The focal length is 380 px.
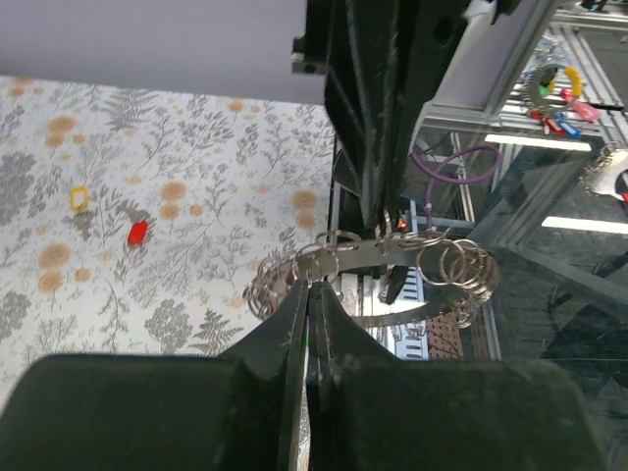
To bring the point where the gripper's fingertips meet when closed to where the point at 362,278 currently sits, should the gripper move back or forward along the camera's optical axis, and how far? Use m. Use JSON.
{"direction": "forward", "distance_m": 0.374}

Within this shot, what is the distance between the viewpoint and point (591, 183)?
655 millimetres

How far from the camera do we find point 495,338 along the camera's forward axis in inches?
19.09

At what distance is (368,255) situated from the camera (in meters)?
0.18

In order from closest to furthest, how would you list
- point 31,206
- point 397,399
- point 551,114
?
point 397,399, point 31,206, point 551,114

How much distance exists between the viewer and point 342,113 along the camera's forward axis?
0.632 feet

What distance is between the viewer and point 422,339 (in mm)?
478

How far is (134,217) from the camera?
55.6 cm

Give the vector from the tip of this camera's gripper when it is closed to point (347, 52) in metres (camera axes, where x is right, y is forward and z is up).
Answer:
(0.018, 0.025, 0.105)

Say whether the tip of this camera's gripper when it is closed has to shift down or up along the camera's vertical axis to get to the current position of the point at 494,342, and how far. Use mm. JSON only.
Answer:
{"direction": "down", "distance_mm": 111}

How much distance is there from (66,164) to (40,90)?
22.0 cm

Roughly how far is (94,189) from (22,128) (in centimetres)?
21.4

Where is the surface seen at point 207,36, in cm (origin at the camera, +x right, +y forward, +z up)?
(-19.7, 68.4, 36.9)

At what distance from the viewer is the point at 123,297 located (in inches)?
19.06

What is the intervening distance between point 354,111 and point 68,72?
32.75 inches

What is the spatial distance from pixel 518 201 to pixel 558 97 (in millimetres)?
331

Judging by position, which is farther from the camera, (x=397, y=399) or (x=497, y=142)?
(x=497, y=142)

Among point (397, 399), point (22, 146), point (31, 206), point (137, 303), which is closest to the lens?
point (397, 399)

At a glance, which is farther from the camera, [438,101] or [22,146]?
[438,101]

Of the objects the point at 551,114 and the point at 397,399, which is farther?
the point at 551,114

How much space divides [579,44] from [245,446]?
1.22 metres

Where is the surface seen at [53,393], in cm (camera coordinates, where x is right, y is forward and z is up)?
(-2.2, 3.1, -1.3)

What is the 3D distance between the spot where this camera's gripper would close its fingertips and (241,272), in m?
0.38

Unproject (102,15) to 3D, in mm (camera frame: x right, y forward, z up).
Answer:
(-378, 667, 399)

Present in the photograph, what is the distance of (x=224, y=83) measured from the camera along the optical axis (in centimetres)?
75.7

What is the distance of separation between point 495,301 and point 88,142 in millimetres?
685

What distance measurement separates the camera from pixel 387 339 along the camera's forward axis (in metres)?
0.48
